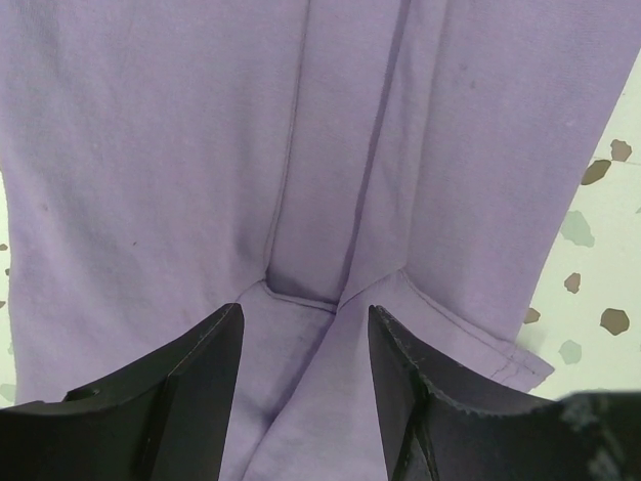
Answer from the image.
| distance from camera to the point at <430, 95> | 16.0 centimetres |
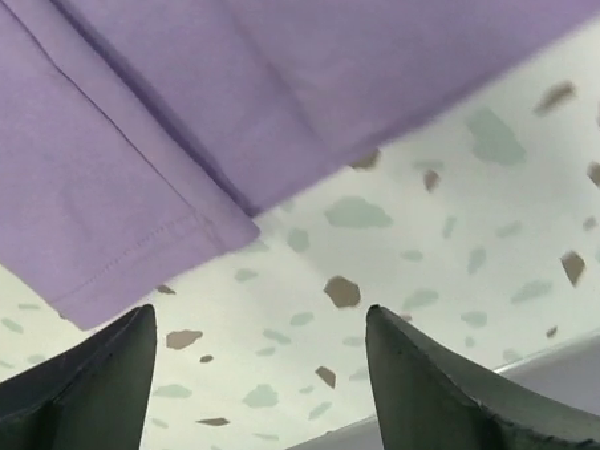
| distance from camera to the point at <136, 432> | 12.1 centimetres |
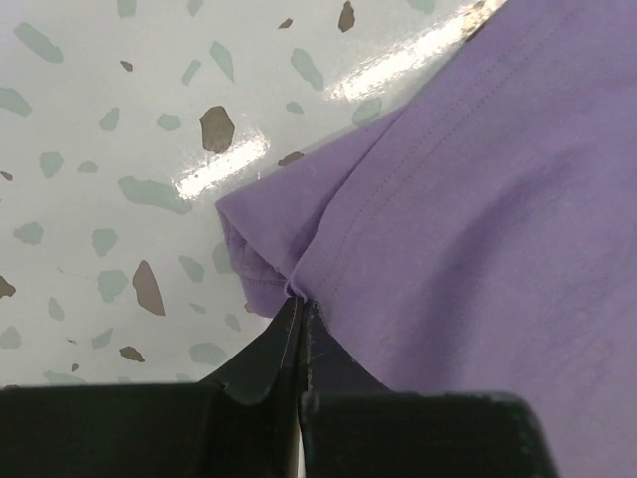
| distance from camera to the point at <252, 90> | 15.4 centimetres |
